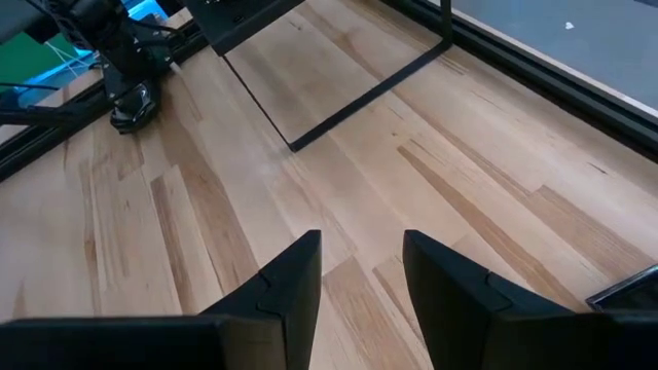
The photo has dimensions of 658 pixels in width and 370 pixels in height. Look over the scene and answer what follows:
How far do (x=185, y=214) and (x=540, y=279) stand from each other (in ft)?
1.18

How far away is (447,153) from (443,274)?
10.53 inches

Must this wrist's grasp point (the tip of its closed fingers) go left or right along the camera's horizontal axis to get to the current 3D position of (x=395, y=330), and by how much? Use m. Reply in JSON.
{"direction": "right", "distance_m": 0.036}

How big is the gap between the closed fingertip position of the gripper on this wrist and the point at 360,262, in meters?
0.19

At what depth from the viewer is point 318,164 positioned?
0.37m

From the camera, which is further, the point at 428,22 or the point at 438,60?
the point at 428,22

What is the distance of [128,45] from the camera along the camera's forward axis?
0.52 meters

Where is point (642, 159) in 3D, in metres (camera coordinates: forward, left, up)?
(0.266, -0.247, 0.021)

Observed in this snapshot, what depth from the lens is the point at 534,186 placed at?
0.28 meters

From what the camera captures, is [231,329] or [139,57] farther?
[139,57]

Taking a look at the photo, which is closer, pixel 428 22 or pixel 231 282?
pixel 231 282

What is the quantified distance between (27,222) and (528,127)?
656 mm

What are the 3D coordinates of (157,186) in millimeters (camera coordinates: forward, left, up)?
(430, 229, -1)

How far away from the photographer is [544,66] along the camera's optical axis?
0.32 m

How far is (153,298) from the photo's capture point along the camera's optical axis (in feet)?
1.13

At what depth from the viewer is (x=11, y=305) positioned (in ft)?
1.32

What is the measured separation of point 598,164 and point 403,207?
0.16m

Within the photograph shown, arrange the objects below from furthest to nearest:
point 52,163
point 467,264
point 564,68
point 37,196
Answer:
point 52,163 → point 37,196 → point 564,68 → point 467,264

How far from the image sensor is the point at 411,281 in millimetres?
96

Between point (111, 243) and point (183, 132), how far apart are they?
17.1 cm

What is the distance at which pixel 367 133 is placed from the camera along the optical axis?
368 mm

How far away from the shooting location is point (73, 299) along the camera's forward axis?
1.237ft

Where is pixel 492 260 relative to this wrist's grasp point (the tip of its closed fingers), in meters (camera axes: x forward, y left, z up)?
(0.154, -0.114, -0.041)

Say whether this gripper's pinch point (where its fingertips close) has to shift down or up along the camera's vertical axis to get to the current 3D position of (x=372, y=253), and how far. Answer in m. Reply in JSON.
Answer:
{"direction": "down", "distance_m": 0.042}

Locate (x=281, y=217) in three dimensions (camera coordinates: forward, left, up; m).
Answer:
(0.347, 0.056, -0.033)

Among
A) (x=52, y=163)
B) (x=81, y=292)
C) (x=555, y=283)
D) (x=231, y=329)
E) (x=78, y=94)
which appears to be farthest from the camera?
(x=78, y=94)

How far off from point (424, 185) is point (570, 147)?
0.421 feet
